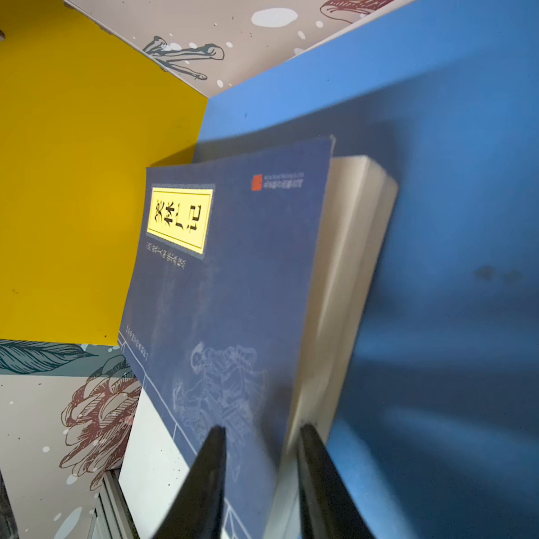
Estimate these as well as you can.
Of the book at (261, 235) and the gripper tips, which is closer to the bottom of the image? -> The gripper tips are nearer the bottom of the image than the book at (261, 235).
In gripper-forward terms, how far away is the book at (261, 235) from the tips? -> Around 4.2 centimetres forward.
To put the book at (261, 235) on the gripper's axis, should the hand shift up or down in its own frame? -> Move the gripper up.
